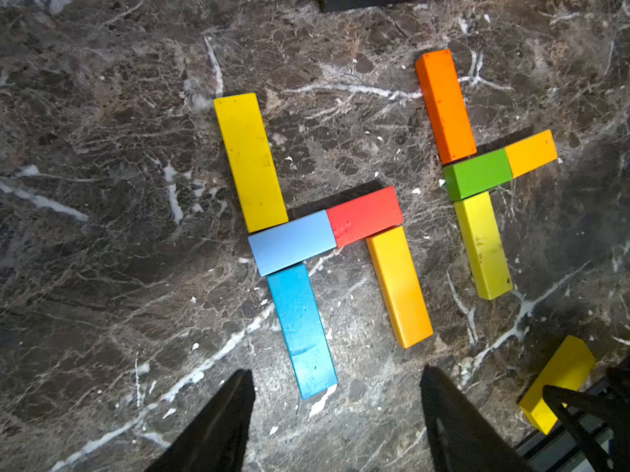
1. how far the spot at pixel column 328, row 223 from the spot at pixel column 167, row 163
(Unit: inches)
4.8 inches.
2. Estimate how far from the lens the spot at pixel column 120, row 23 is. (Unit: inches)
7.4 inches.
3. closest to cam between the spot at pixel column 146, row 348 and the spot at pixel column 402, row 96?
The spot at pixel column 146, row 348.
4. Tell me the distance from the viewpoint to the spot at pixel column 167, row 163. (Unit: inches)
7.6 inches.
